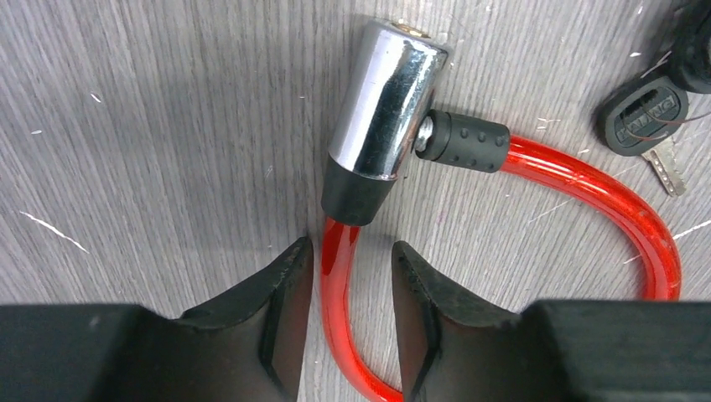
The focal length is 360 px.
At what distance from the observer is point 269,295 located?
0.282ft

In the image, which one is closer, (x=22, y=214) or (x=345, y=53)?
(x=345, y=53)

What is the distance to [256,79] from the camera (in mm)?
112

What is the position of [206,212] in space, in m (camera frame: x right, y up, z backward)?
(-0.057, -0.003, -0.138)

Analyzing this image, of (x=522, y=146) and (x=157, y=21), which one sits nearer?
(x=157, y=21)

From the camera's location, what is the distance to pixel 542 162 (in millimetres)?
126

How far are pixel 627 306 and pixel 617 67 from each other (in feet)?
0.382

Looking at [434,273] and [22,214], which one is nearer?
[434,273]

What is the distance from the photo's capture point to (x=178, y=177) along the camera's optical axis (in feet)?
0.422

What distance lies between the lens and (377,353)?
197 millimetres

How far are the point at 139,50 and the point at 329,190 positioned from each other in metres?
0.069

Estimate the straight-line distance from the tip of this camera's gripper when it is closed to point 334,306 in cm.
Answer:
3.0

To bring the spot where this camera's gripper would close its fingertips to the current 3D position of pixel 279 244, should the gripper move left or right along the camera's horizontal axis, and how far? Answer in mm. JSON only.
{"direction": "left", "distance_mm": 29}

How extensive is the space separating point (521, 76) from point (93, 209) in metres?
0.159

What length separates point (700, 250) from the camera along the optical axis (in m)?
0.171

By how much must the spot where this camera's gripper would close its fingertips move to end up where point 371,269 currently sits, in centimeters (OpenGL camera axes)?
(0.9, -1.1, -1.2)

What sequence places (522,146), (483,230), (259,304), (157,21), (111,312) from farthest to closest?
(483,230) → (522,146) → (157,21) → (259,304) → (111,312)

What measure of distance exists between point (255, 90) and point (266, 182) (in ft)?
0.111

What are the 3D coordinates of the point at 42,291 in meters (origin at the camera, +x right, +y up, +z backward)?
(-0.134, -0.038, -0.154)

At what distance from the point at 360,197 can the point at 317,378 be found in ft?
0.456

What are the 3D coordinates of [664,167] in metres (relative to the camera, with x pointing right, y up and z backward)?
(0.122, 0.014, -0.141)

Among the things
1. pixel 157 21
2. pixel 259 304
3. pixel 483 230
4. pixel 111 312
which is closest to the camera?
pixel 111 312

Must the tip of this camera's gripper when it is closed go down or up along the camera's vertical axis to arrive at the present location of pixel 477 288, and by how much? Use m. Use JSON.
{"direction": "down", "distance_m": 0.023}

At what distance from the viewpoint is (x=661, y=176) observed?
0.144 m

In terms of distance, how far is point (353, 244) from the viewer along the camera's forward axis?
144mm

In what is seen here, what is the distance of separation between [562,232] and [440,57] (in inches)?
4.12

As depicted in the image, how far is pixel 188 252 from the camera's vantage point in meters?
0.148
